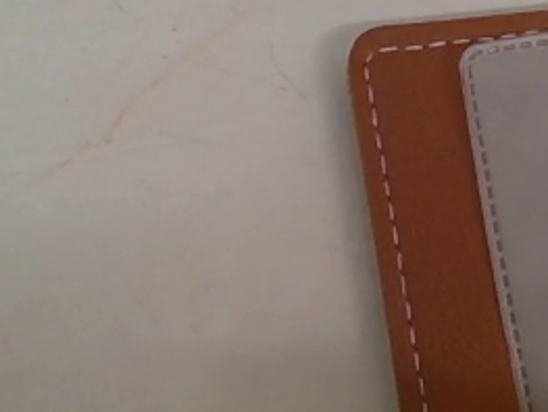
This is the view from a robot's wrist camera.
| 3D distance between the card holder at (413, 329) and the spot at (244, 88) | 3.8 cm |
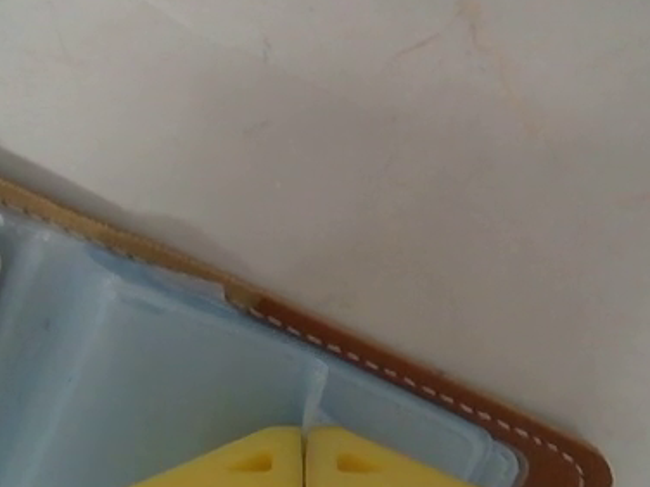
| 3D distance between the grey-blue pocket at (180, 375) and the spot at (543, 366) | 5.2 cm |
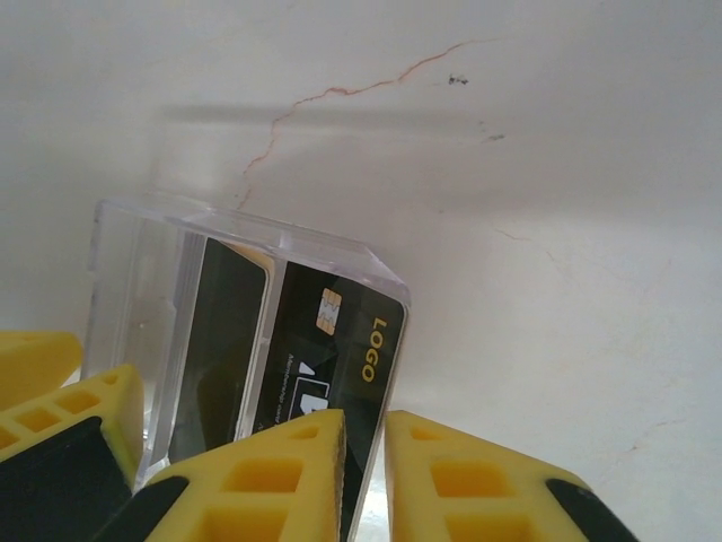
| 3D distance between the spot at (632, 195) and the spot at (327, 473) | 13.6 cm |
